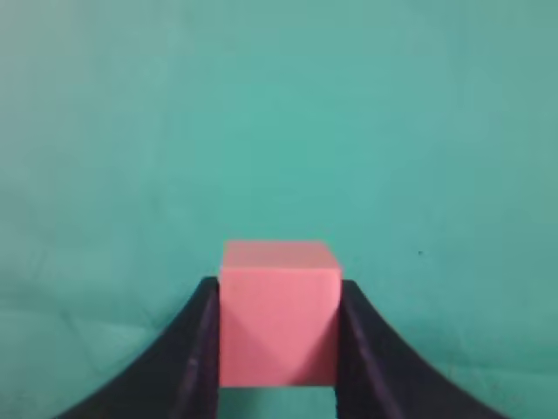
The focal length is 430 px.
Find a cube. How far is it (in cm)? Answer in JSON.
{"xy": [280, 292], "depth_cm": 10.5}
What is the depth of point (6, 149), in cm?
19.4
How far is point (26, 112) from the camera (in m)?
0.197
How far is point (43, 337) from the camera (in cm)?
18.4
